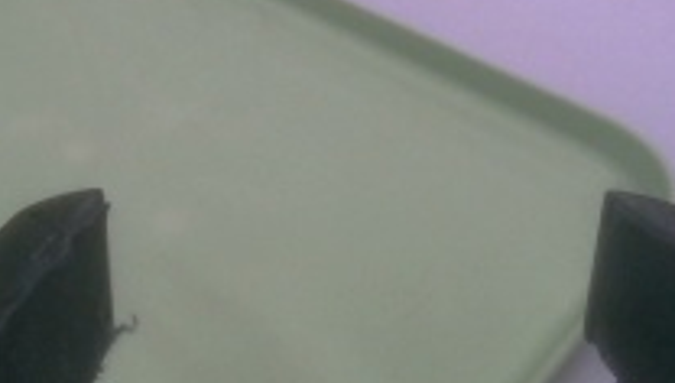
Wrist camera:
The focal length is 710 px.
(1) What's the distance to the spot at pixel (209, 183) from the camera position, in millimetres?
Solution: Roughly 227 millimetres from the viewpoint.
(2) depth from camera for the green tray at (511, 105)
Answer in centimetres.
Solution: Maybe 26.1 centimetres.
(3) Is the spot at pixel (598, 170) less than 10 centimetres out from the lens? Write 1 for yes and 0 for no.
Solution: 0
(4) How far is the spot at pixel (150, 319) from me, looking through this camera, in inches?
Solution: That's 7.4 inches.
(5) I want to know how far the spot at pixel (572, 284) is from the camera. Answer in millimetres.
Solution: Its depth is about 207 millimetres.
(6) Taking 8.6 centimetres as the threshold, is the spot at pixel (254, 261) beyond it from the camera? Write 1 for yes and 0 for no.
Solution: 1
